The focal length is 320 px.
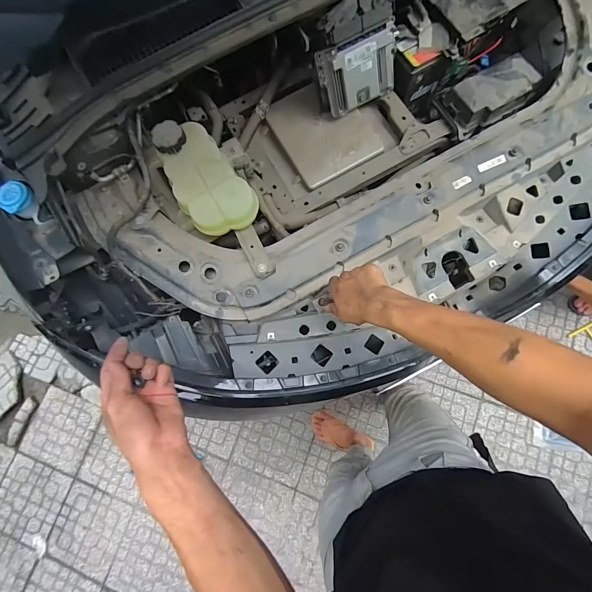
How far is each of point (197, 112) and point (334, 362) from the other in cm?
69.5

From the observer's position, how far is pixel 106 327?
72.8cm

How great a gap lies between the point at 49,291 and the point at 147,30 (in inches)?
22.26

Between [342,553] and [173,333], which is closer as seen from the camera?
[342,553]

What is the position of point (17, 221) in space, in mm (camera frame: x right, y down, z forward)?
(-549, -146, 637)

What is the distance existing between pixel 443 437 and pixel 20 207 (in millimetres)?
878

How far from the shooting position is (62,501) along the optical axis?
1.319 metres

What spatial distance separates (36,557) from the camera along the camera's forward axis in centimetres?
126.6

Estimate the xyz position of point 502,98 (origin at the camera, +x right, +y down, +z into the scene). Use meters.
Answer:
(0.471, -0.451, 0.739)

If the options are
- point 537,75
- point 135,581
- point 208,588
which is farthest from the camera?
point 135,581

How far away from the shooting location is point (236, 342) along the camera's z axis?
0.685 metres

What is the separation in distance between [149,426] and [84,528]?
1409mm

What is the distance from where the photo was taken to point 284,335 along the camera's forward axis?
2.315 ft

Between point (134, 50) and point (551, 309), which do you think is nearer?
point (134, 50)

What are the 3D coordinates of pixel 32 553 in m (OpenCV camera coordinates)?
(-1.037, 1.013, 1.273)

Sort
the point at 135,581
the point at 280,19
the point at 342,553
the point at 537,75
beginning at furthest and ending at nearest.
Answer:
the point at 135,581 > the point at 537,75 > the point at 280,19 > the point at 342,553

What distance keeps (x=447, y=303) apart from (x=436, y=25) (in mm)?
666

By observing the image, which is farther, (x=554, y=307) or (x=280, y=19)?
(x=554, y=307)

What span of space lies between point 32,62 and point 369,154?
71.1 cm

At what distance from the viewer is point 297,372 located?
717mm

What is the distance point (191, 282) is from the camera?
654mm

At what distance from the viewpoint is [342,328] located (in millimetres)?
712

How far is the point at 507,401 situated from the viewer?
0.323 metres
